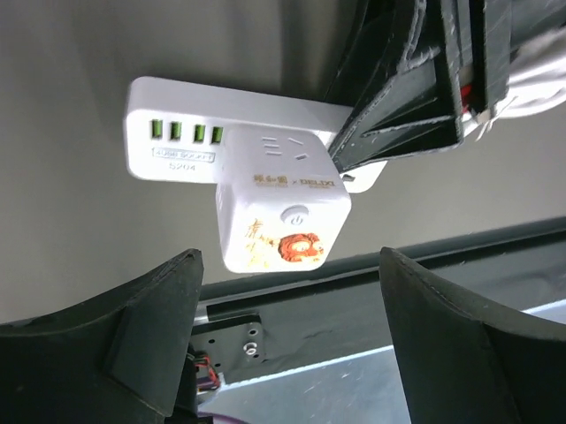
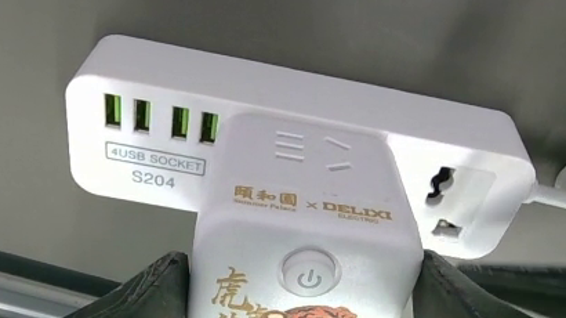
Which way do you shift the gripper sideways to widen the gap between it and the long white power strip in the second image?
right
